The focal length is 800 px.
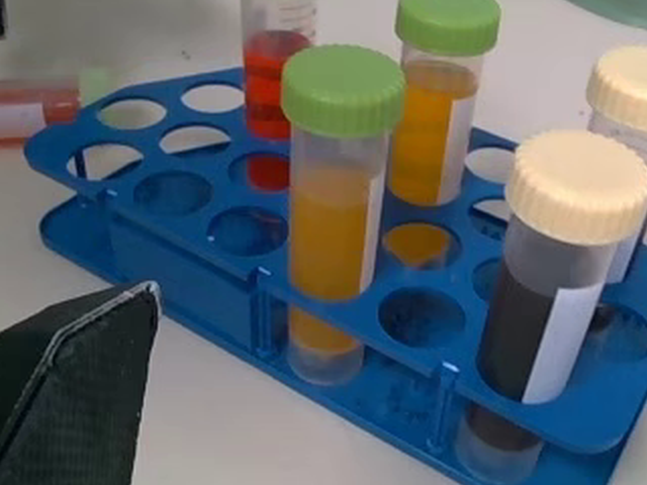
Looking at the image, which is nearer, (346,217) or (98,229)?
(346,217)

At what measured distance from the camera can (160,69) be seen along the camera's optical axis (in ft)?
1.468

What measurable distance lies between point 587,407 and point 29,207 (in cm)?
24.6

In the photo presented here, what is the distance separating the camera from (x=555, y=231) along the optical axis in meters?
0.187

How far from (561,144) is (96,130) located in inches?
7.71

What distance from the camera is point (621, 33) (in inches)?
21.51

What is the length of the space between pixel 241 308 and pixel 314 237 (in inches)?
1.86

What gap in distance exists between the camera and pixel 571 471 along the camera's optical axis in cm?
25.7

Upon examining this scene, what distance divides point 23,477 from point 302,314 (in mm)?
200

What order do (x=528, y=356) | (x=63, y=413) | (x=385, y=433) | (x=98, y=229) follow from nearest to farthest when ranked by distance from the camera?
(x=63, y=413), (x=528, y=356), (x=385, y=433), (x=98, y=229)

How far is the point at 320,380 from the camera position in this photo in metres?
0.279

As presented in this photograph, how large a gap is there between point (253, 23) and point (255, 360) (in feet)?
0.406

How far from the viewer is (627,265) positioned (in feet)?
0.891

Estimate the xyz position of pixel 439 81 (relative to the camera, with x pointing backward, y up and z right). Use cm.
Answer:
(-27.0, 5.4, 4.0)

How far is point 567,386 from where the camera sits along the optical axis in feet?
0.761

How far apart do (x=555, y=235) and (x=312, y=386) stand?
4.75 inches

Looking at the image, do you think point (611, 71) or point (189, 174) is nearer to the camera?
point (611, 71)

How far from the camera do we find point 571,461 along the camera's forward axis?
26.0 cm

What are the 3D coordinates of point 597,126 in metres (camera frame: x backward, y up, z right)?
(-0.245, 0.036, 0.085)

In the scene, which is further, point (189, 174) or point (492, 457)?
point (189, 174)

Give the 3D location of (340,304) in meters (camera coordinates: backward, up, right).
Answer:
(-0.257, -0.019, 0.006)

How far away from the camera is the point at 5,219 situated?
1.140 feet

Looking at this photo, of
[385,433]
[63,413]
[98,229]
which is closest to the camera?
[63,413]
